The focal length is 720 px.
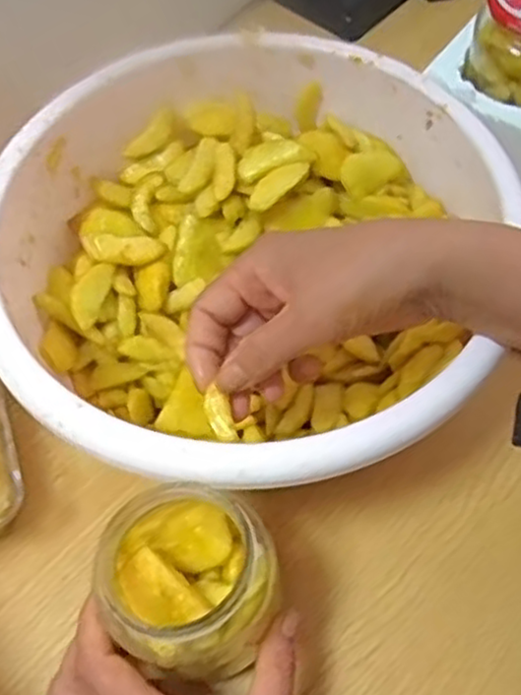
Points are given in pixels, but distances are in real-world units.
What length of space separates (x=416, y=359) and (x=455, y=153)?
134 mm

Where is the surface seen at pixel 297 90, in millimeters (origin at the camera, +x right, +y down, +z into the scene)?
(27, -175, 498)

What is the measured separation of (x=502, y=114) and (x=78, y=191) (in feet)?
0.968

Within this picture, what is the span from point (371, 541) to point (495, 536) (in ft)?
0.248

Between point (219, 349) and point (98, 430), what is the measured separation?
0.068 metres

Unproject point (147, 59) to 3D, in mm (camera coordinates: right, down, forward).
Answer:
(-68, -178, 467)

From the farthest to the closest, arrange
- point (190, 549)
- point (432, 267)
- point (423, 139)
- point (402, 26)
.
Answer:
point (402, 26) → point (423, 139) → point (190, 549) → point (432, 267)

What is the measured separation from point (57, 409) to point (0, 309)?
6.5 cm

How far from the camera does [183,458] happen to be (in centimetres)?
33.3

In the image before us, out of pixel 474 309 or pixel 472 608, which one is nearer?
pixel 474 309

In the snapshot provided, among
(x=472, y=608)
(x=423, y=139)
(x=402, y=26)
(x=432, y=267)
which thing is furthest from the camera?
(x=402, y=26)

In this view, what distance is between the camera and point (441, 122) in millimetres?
442

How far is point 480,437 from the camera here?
1.447ft

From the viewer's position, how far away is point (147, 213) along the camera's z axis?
487 millimetres

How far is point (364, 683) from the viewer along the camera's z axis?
1.245 ft

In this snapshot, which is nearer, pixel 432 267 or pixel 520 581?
pixel 432 267

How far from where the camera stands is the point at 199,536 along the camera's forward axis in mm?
348

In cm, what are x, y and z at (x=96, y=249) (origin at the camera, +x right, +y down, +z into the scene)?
(-9.9, -6.0, 46.3)

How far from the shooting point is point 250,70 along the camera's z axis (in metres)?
0.494

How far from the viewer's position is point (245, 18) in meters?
0.708

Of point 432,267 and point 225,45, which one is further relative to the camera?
point 225,45

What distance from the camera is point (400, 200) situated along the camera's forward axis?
0.479 meters

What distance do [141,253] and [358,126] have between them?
17.1 centimetres
